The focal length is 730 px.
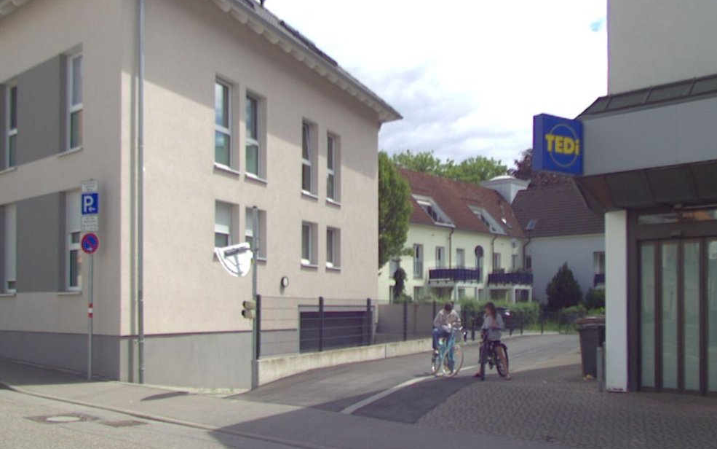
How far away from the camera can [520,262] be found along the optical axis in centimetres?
5819

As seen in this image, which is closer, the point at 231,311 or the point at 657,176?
the point at 657,176

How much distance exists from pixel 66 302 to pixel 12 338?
9.55 feet

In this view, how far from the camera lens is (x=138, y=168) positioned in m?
14.4

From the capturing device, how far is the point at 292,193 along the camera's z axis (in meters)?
20.3

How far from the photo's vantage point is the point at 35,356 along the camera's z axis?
16.0 metres

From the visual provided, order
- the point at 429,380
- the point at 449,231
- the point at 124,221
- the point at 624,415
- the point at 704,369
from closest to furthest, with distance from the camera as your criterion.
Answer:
the point at 624,415
the point at 704,369
the point at 429,380
the point at 124,221
the point at 449,231

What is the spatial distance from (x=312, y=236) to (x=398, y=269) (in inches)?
878

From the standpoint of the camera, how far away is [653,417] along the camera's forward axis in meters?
8.48

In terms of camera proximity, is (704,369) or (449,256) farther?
(449,256)

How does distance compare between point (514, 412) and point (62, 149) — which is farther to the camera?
point (62, 149)

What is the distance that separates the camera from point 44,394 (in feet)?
40.0

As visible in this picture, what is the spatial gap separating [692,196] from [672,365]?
91.2 inches

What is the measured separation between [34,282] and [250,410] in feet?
27.9

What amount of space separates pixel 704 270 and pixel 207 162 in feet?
35.5

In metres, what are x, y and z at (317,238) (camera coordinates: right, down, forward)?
(-1.24, 0.43, 21.62)

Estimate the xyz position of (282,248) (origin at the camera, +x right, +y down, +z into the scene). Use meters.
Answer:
(-2.05, 0.65, 19.63)

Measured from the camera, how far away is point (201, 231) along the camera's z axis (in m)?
16.3

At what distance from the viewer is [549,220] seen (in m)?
58.6

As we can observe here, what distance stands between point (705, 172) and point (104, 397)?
9.49 metres

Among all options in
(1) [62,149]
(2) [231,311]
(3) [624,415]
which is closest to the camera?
(3) [624,415]

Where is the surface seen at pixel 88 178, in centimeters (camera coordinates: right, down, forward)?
(-534, -88, 1443)

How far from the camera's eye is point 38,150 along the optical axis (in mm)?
16385
